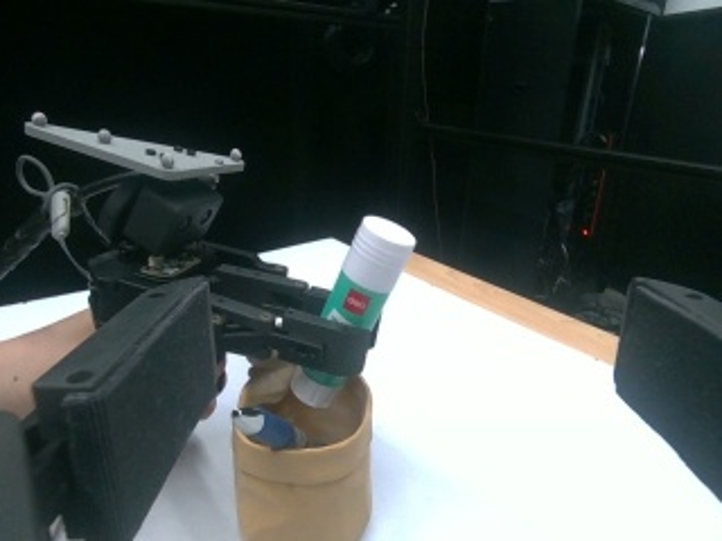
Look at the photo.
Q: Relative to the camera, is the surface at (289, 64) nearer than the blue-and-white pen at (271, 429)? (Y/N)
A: N
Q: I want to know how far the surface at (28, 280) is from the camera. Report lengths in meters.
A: 1.064 m
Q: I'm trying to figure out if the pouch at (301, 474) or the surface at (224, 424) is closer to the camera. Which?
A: The pouch at (301, 474)
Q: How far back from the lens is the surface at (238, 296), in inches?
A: 10.3 in
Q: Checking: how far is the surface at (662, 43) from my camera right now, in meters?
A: 1.768 m
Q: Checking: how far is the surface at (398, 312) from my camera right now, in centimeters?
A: 50.9 cm
